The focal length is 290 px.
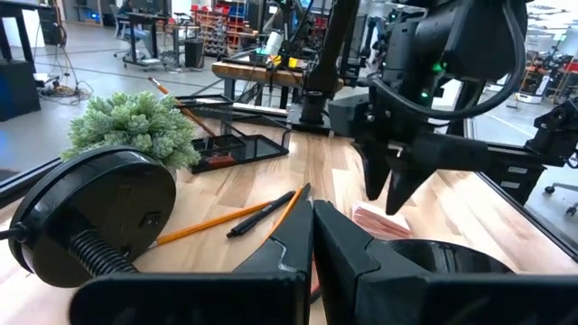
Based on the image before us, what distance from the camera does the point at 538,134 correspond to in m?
0.743

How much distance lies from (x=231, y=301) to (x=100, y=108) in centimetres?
33.8

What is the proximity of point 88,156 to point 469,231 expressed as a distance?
1.513ft

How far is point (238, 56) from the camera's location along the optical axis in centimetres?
200.8

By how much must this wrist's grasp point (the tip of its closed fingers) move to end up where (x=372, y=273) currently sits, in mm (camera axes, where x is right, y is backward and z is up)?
(6, 53, -2)

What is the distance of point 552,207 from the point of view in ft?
8.692

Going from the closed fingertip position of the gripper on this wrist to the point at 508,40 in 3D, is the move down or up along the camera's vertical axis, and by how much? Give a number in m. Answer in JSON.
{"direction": "up", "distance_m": 0.116}

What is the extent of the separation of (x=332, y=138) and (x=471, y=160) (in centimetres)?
46.4

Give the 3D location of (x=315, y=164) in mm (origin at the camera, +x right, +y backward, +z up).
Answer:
(47, -559, 0)

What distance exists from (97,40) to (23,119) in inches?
131.23

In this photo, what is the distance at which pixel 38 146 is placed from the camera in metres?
2.221

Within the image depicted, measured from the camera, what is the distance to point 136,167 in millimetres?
231

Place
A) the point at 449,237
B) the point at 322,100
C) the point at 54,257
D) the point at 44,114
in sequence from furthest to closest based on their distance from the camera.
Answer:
the point at 44,114, the point at 322,100, the point at 449,237, the point at 54,257

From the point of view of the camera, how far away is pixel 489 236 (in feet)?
1.329

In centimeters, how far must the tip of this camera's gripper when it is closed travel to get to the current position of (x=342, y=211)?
32.1

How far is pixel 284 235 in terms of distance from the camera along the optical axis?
7.5cm

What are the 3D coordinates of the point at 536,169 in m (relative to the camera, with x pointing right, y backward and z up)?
(0.620, -0.731, -0.011)

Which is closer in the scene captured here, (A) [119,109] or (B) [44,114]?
(A) [119,109]

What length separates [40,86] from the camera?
3276 mm

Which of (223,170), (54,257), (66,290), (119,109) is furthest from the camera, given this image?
(223,170)

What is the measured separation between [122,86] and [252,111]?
3.508 m

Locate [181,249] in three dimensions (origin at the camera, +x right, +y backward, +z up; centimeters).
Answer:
(-11.7, -31.2, -9.1)

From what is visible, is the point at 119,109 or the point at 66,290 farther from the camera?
the point at 119,109

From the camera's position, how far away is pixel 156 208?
27.4 cm

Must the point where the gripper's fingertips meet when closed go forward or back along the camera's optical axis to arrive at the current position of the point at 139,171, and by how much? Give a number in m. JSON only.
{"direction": "forward", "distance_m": 0.126}

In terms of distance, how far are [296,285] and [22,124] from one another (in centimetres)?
349.4
